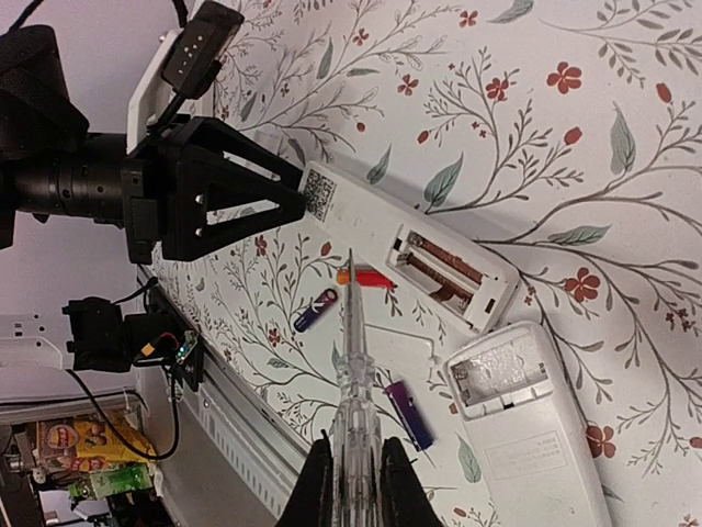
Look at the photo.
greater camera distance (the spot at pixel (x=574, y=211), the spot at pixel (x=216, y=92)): the spot at pixel (x=216, y=92)
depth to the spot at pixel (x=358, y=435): 9 centimetres
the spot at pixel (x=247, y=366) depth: 33 centimetres
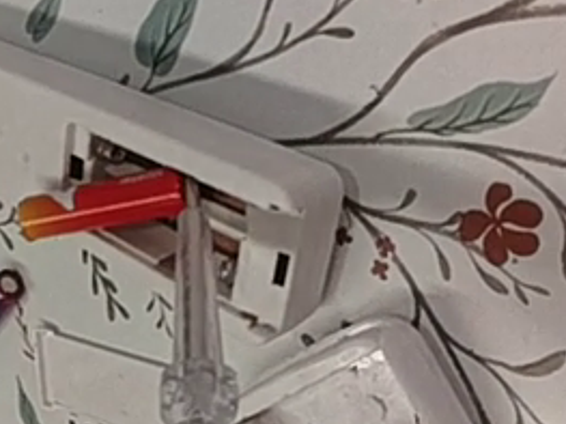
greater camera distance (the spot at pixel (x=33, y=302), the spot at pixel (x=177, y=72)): the spot at pixel (x=33, y=302)
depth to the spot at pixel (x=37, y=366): 21 centimetres
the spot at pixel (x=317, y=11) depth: 15 centimetres
